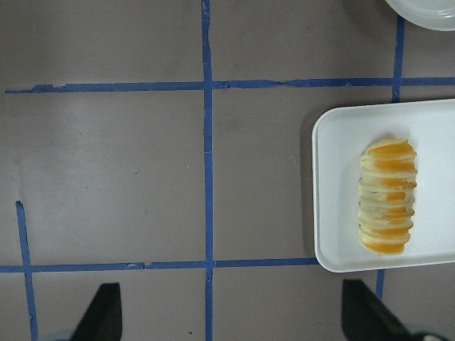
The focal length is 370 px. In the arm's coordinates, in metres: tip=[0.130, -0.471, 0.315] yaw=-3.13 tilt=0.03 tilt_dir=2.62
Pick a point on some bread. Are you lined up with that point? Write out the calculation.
Bread: at (386, 184)
Spot straight below the gripper: (206, 170)
Gap right in the image ≈ 0.216 m
Gap up in the image ≈ -0.018 m
Image right, in the arm's axes = (cos(yaw), sin(yaw)) = (cos(-3.13), sin(-3.13)) = (-1.000, -0.012)
Image up, in the arm's axes = (-sin(yaw), cos(yaw)) = (0.012, -1.000)
Move = gap right × image right + gap up × image up = 0.216 × (-1.000, -0.012) + (-0.018) × (0.012, -1.000) = (-0.216, 0.015) m
Goal = tip + move = (0.130, -0.471) + (-0.216, 0.015) = (-0.086, -0.456) m
Length of the move = √((-0.216)² + 0.015²) = 0.217 m
Lined up (within 0.02 m)? 0.217 ≥ 0.02, so no
